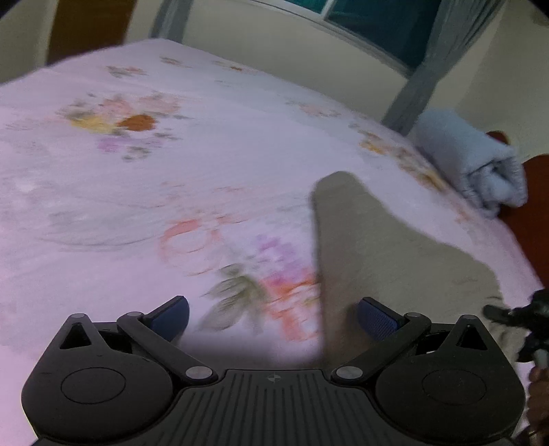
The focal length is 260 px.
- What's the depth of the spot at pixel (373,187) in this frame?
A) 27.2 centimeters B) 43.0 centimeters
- B
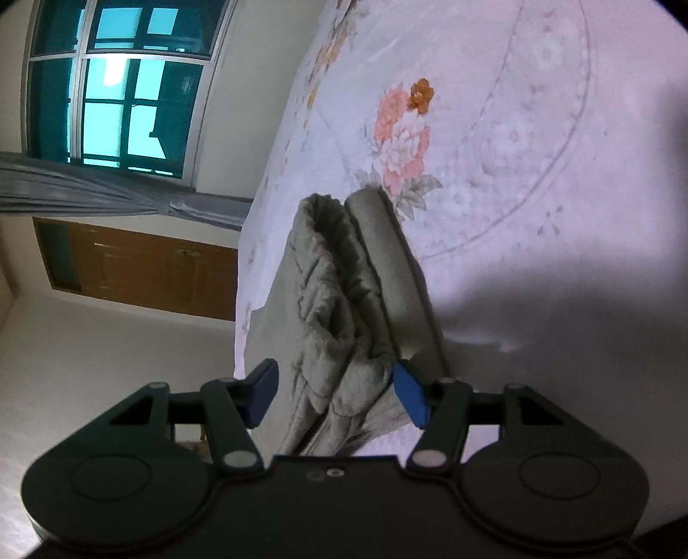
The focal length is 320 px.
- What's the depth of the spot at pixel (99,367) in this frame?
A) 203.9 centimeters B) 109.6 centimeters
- A
